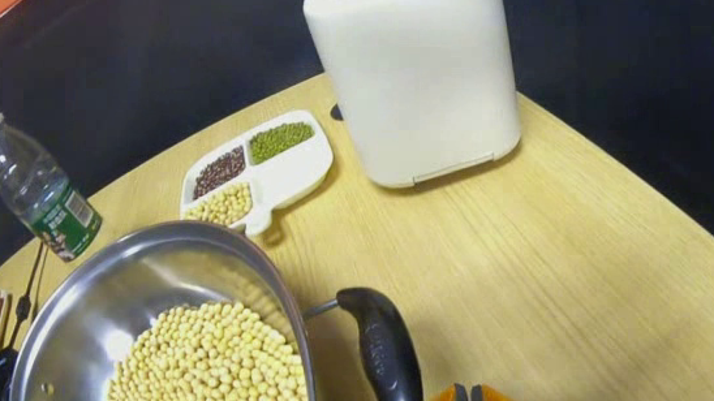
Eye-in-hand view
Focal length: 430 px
Question: Less than 10 cm from the camera: is that where the wooden table at (618, 307) is?
Answer: No

Question: What's the distance to the white toaster at (422, 67) from the camera position?
Answer: About 22.2 cm

Question: Is the distance from the camera to the spot at (649, 44) greater than the distance to the spot at (433, 173)?
Answer: Yes

Question: The wooden table at (618, 307) to the white toaster at (422, 67), how far?
Answer: About 17.9 cm

Question: how much behind the spot at (291, 182) is the spot at (689, 76)
Answer: About 9.0 cm

Question: Please estimate how far the spot at (689, 76) lies from the spot at (649, 44).
Answer: About 8.1 cm

